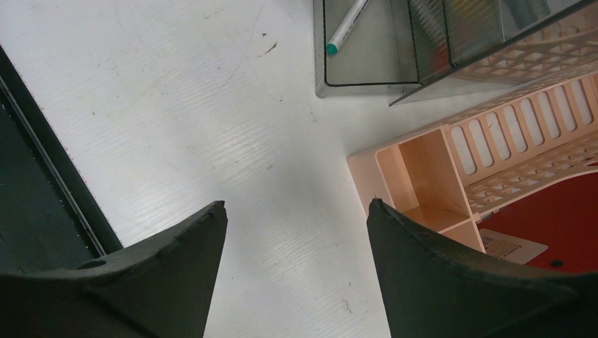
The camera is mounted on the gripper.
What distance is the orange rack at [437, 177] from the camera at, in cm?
28.4 cm.

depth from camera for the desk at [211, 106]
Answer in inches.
12.5 in.

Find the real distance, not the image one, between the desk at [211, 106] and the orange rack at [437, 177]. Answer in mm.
235 mm.

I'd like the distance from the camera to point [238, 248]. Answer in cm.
31.9 cm.

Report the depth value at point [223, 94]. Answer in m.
0.318 m.

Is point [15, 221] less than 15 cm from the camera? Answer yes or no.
No.

